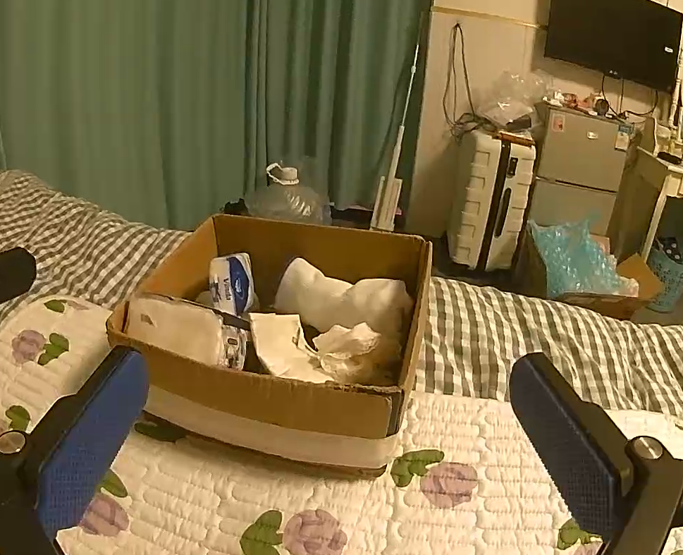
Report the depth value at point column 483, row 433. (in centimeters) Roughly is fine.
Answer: Approximately 35 centimeters.
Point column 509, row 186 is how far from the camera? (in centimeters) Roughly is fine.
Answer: Approximately 162 centimeters.
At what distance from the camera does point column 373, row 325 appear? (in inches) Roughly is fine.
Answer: Approximately 14 inches.
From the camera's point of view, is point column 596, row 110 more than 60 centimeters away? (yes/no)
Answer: Yes.
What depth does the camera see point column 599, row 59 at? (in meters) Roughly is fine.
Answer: Approximately 1.56 meters.
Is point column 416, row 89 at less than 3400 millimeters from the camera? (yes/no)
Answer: Yes.
